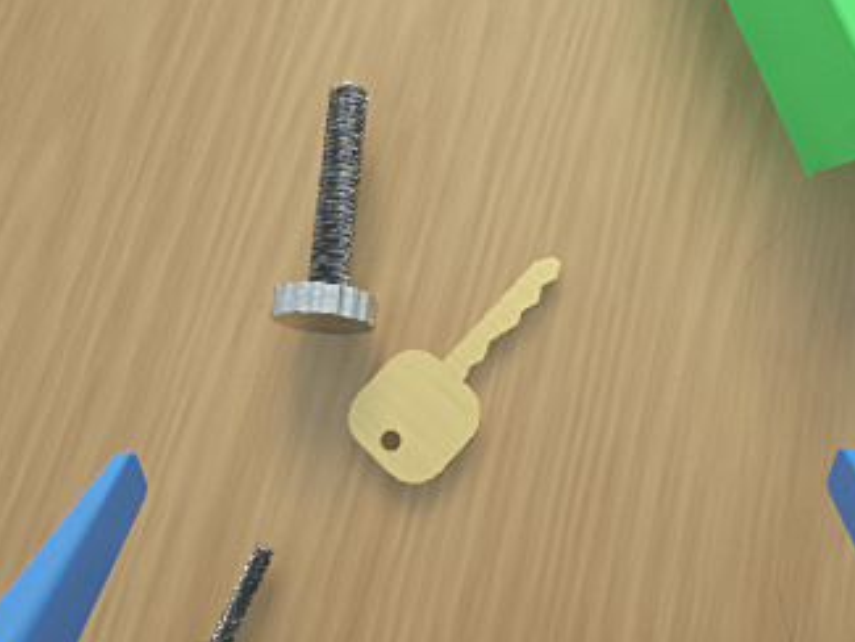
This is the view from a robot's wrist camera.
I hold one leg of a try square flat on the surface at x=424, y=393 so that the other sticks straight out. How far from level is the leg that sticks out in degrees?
90
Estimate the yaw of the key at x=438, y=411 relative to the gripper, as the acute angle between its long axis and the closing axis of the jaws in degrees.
47
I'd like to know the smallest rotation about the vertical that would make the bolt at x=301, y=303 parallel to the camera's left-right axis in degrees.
85
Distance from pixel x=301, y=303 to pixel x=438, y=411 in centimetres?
3.2
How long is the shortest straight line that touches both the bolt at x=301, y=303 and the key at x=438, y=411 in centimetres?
0.6
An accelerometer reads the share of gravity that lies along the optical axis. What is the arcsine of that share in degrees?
74
